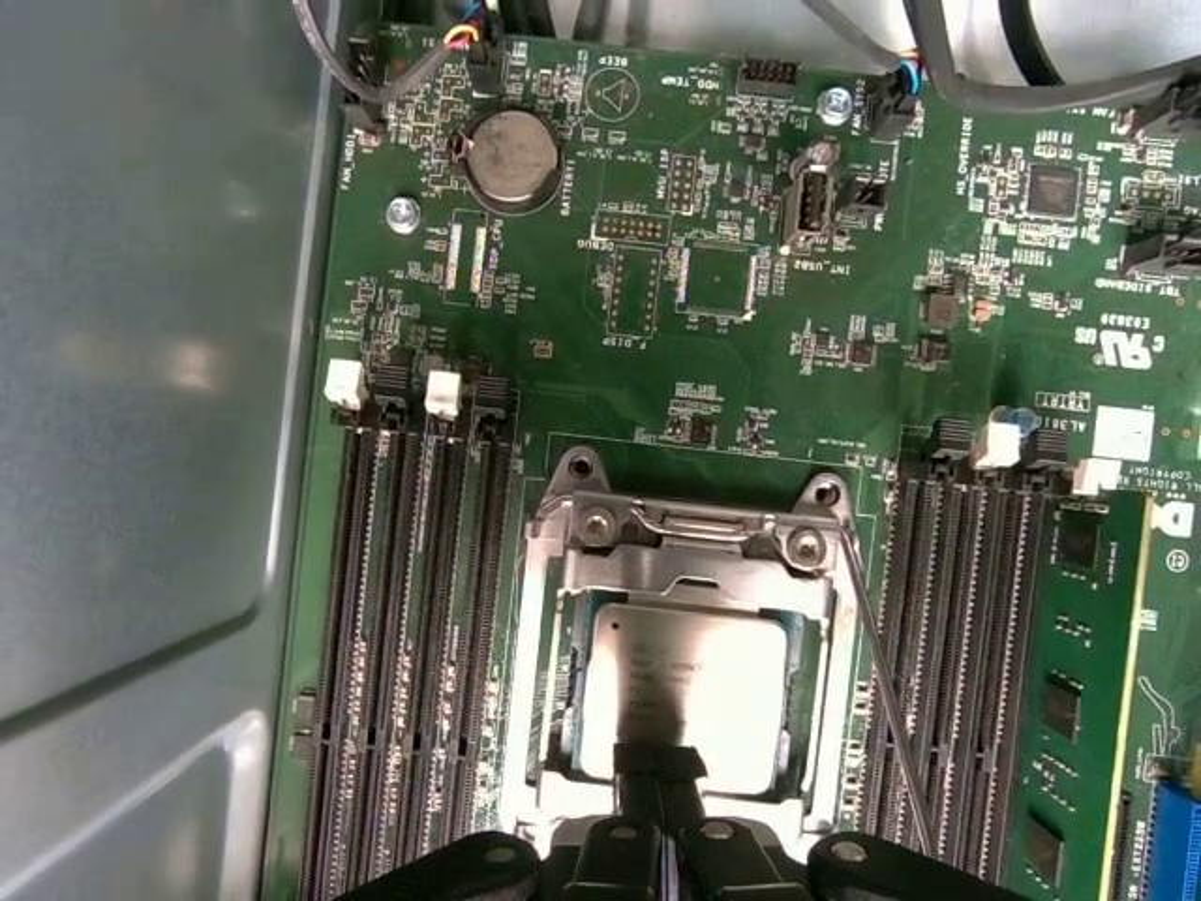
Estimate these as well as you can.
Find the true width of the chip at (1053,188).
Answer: 0.012 m
